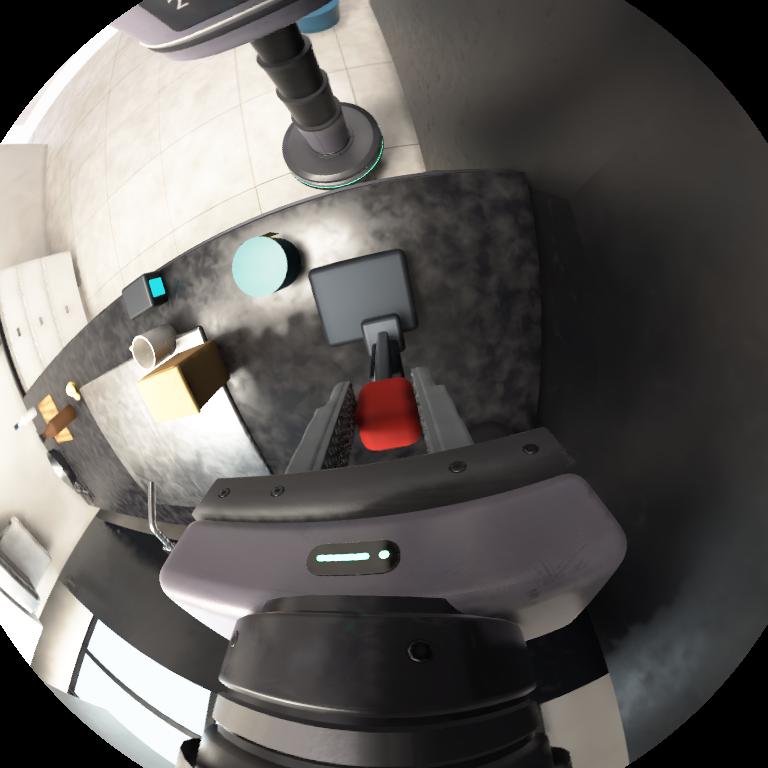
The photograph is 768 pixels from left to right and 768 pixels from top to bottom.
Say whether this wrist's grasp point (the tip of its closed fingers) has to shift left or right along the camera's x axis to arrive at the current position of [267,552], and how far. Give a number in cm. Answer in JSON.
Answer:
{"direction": "left", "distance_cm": 2.6}

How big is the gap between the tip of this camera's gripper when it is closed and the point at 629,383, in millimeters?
349

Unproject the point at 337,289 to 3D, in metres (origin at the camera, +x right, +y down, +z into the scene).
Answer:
(-0.073, -0.148, 0.408)

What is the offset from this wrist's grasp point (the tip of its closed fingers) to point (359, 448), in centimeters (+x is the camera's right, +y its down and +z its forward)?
(-5.9, 15.1, 45.7)

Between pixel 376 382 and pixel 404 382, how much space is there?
0.02 metres

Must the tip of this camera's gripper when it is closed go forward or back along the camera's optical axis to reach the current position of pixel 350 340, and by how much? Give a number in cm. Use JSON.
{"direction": "forward", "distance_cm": 26.2}

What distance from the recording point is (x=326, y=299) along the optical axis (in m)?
0.41

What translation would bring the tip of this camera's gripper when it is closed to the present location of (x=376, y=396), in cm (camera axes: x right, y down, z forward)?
(-0.5, 0.3, -1.3)

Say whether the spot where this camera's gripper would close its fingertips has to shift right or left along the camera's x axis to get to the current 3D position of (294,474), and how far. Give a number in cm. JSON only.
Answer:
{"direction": "left", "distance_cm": 2.7}

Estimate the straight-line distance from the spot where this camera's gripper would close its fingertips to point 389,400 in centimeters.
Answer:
2.2

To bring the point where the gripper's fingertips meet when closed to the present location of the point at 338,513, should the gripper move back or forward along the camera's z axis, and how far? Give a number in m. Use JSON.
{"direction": "back", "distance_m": 0.127}

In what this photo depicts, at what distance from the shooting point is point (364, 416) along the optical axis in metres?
0.16

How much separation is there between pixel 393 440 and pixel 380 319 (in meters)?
0.26

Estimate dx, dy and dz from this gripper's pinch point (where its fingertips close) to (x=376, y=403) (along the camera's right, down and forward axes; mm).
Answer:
(-5, 7, -20)

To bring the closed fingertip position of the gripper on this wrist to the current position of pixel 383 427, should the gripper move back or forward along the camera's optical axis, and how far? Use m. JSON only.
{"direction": "back", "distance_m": 0.024}

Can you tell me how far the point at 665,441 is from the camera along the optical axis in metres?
0.20

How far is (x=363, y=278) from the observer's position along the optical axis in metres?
0.40

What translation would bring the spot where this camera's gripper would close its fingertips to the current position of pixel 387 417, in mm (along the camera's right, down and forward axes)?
(2, 15, -26)

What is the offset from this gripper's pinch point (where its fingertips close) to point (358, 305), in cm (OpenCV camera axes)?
(-4.1, -12.9, 23.5)
